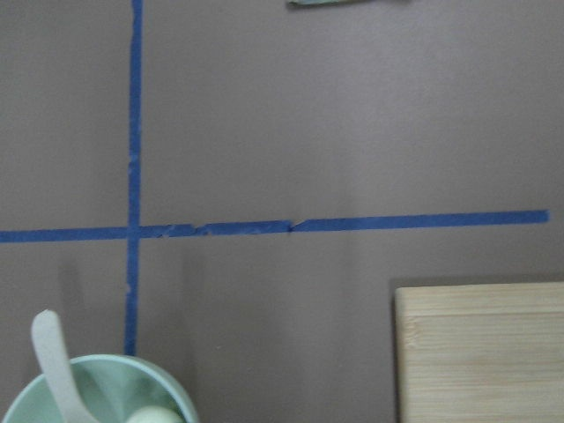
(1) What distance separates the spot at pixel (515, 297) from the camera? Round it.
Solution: about 0.29 m
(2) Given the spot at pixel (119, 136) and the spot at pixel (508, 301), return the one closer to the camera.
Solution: the spot at pixel (508, 301)
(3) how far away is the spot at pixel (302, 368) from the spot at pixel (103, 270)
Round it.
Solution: about 0.18 m
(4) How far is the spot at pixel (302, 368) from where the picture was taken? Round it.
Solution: about 0.31 m
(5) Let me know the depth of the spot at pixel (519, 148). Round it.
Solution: about 0.32 m
